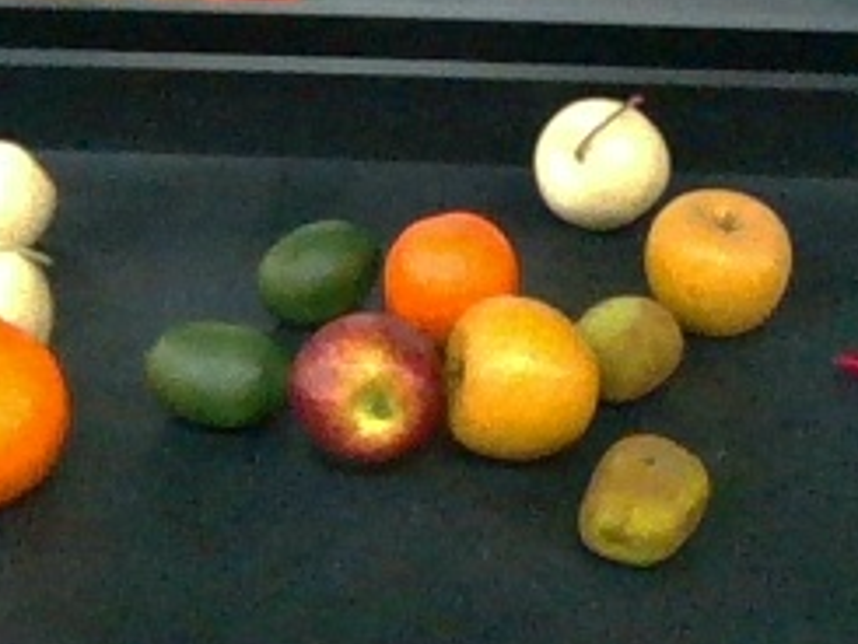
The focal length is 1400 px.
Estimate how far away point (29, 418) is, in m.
0.704
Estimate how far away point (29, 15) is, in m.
1.184
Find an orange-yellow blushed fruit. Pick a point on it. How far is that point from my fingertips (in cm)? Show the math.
Where the fingertips would meet: at (492, 525), depth: about 10.0 cm
Orange-yellow blushed fruit: at (719, 250), depth: about 84.5 cm
Ahead = object depth - fingertip depth = 84.5 - 10.0 = 74.5 cm
Right of the fingertips: about 19.6 cm
Down from the fingertips: about 0.0 cm
Straight-line distance = sqrt(ahead^2 + right^2 + down^2) = sqrt(74.5^2 + 19.6^2 + 0.0^2) = 77.0 cm
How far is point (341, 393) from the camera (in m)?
0.726
